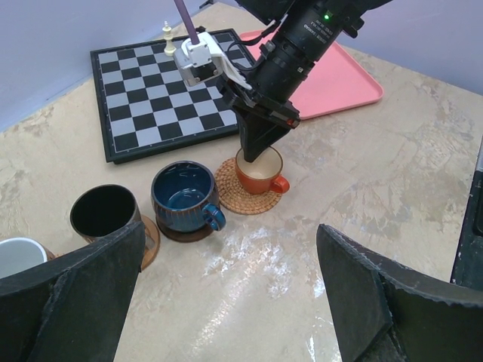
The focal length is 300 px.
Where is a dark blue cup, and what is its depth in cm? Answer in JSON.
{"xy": [185, 197], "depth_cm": 41.5}
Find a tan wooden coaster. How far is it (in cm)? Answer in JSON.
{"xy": [235, 199], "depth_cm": 42.9}
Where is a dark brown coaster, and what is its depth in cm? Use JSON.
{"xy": [178, 237], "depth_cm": 38.8}
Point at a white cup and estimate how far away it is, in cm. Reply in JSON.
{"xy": [20, 253], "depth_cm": 29.2}
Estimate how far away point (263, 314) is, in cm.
34.4
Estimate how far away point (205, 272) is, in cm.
36.9
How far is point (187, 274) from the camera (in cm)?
36.7
